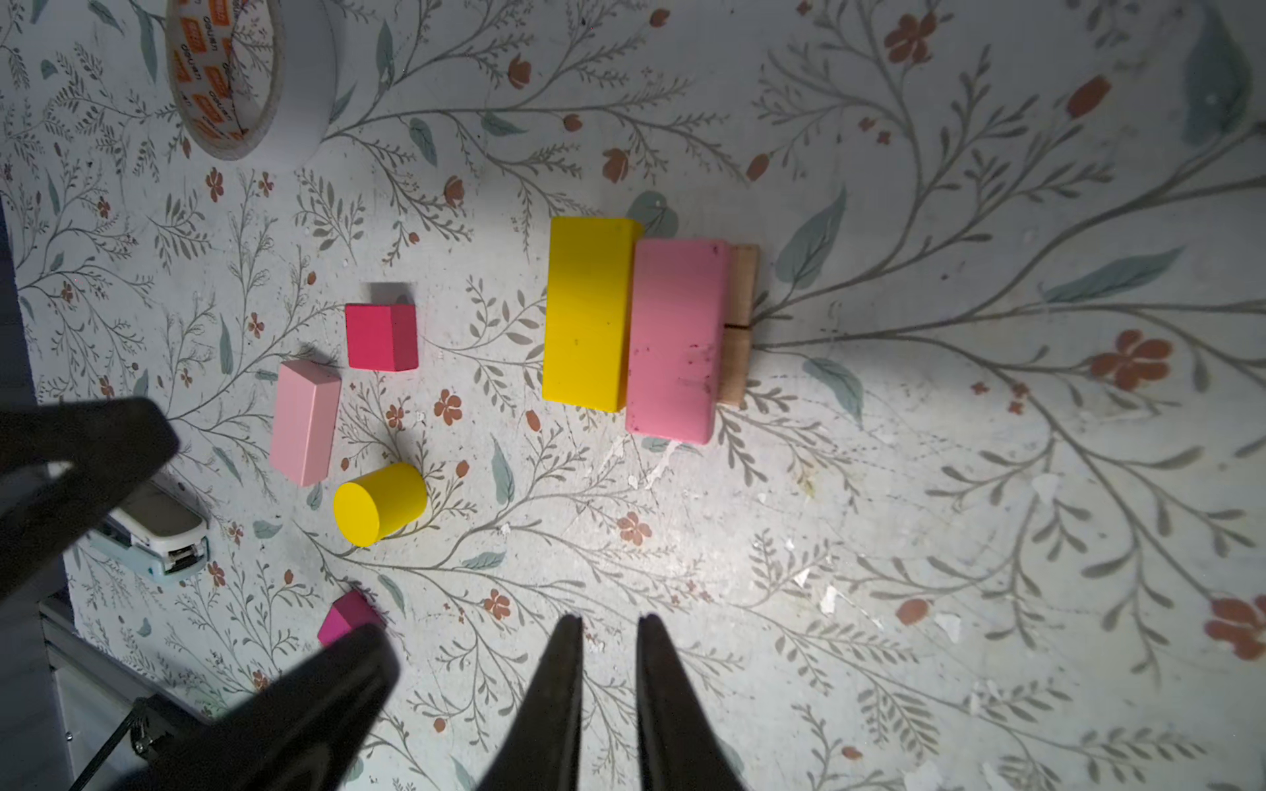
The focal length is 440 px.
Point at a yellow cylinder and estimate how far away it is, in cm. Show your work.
Location: (380, 501)
Edge pixels: (366, 474), (395, 531)
Size in the image = √((395 − 366)² + (531 − 474)²) = 64 px
Real size ≈ 2.9 cm
Distance from the camera = focal length × real size / size in the image = 440 × 2.9 / 64 = 19.9 cm
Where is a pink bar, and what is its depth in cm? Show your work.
Location: (679, 270)
Edge pixels: (630, 335), (720, 343)
Size in the image = √((720 − 630)² + (343 − 335)²) = 90 px
Real size ≈ 2.9 cm
Distance from the camera = focal length × real size / size in the image = 440 × 2.9 / 90 = 14.2 cm
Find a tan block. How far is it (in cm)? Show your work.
Location: (736, 344)
Edge pixels: (731, 405), (738, 327)
Size in the image = √((738 − 731)² + (405 − 327)²) = 78 px
Real size ≈ 2.5 cm
Distance from the camera = focal length × real size / size in the image = 440 × 2.5 / 78 = 14.1 cm
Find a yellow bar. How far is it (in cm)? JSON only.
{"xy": [591, 245], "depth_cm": 14.7}
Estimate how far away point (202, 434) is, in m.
0.300
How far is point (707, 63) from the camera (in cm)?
15.3
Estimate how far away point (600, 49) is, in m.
0.166
